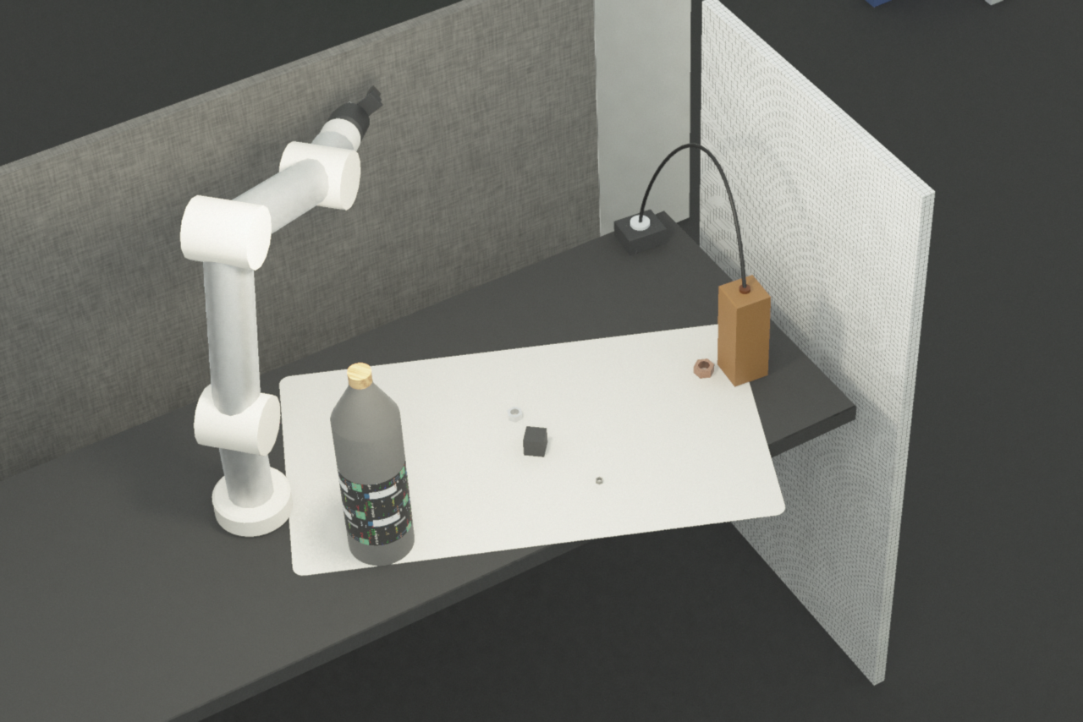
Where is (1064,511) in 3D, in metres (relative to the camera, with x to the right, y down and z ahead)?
(0.894, 0.258, 3.864)

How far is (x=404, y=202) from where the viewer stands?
347.9 cm

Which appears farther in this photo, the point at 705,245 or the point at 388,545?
the point at 705,245

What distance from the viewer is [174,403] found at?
11.437ft

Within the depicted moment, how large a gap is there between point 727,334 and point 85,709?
3.287 ft

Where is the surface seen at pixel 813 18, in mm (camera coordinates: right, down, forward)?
(593, -748, 4935)

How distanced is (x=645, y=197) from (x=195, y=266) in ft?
2.209

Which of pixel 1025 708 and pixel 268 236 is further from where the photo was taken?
pixel 1025 708

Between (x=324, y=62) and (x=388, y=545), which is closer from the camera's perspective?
(x=388, y=545)

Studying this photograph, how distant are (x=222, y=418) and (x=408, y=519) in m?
0.274

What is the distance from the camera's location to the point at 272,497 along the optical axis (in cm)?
300.7

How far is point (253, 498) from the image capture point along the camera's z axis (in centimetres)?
298.3

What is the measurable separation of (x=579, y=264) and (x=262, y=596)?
760 mm

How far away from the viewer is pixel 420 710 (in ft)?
11.849

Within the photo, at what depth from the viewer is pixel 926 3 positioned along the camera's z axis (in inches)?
195.17

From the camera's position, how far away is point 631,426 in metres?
3.126

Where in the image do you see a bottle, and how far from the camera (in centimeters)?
(372, 471), 283.6 centimeters

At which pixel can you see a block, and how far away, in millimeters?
(535,441), 3072 millimeters

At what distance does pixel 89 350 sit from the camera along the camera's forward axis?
333.3cm
